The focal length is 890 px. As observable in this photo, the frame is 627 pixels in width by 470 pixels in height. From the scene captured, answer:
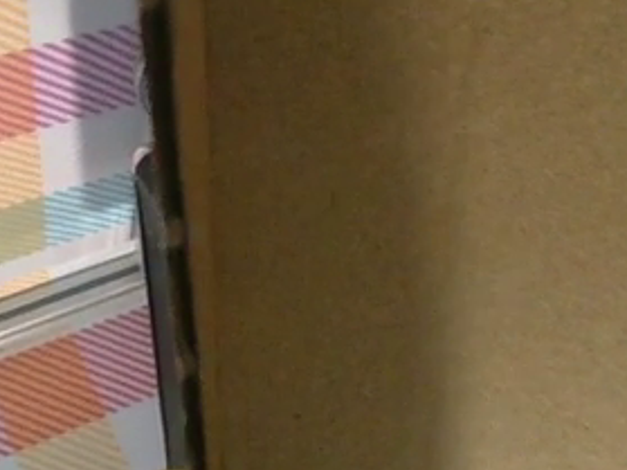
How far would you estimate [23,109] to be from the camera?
0.573 meters

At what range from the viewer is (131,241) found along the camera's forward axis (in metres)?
0.811

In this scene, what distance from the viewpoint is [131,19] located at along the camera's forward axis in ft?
1.800

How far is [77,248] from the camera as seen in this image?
773 millimetres

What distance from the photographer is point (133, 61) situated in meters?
0.586

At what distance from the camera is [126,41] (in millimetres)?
565
